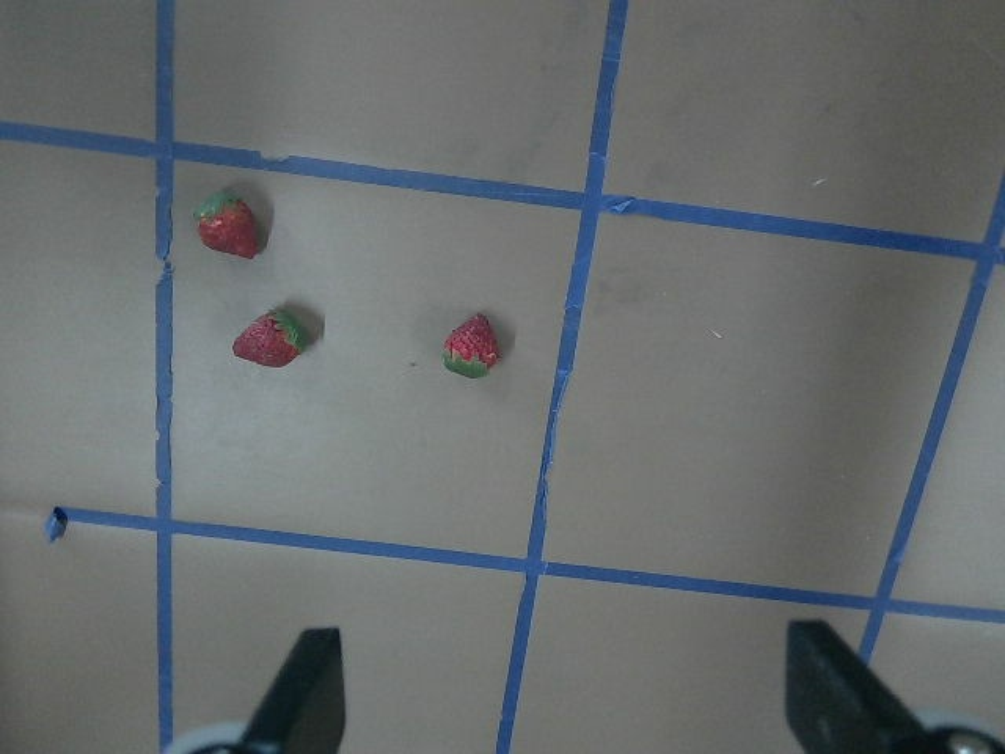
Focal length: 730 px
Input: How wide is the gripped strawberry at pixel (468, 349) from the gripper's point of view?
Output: Roughly 3.3 centimetres.
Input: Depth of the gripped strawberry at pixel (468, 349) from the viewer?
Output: Roughly 40.8 centimetres.
